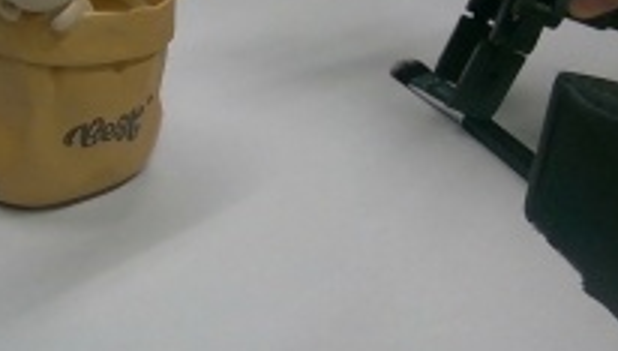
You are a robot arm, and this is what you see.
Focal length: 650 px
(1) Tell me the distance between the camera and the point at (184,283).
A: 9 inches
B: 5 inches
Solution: A
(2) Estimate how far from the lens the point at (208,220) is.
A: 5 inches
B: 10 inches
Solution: B
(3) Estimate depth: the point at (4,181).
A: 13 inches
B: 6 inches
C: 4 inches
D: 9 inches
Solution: D
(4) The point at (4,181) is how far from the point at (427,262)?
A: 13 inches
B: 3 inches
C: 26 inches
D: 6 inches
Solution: D
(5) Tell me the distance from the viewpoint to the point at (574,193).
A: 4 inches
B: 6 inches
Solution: A
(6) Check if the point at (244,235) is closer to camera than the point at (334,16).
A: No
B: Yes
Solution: B
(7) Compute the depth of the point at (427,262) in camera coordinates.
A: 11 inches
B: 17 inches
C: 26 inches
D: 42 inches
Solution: A
